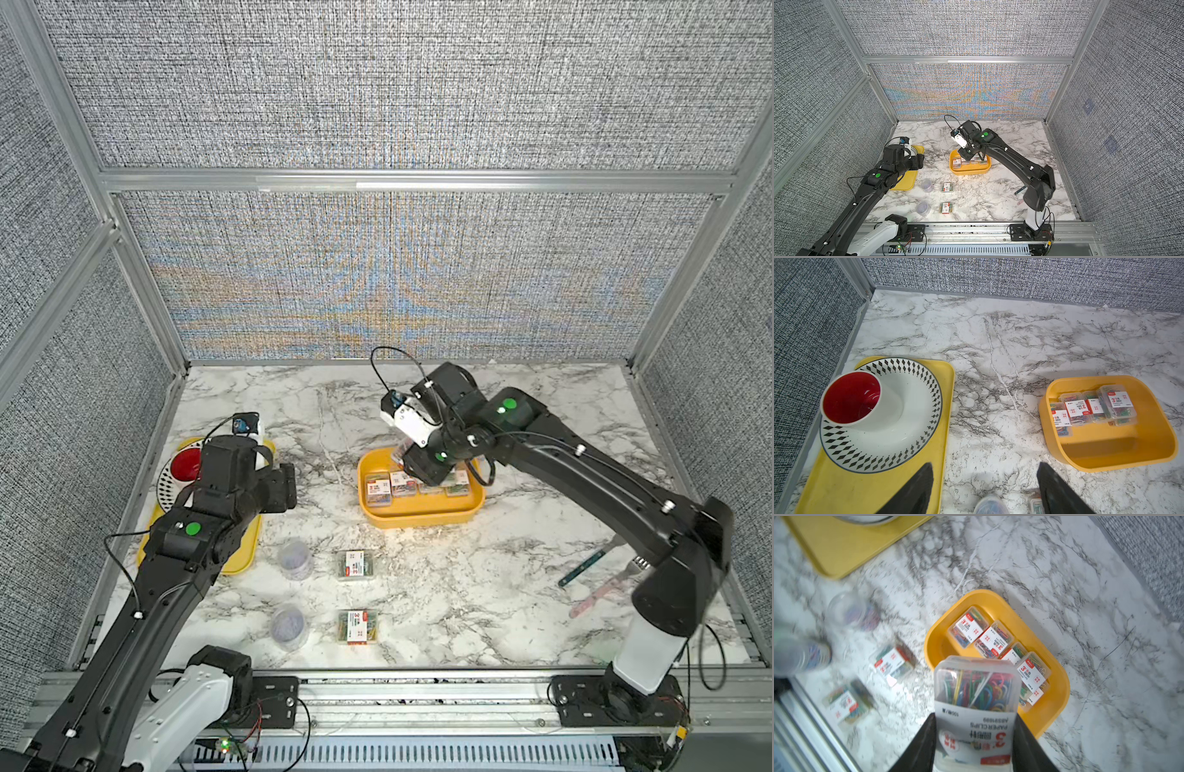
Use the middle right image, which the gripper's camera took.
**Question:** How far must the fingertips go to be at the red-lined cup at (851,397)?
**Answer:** My estimate: 10.6 in.

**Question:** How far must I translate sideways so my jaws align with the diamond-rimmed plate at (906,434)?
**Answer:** Approximately 5.8 in to the left.

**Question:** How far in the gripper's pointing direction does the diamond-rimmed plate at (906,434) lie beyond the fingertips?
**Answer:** 5.7 in forward.

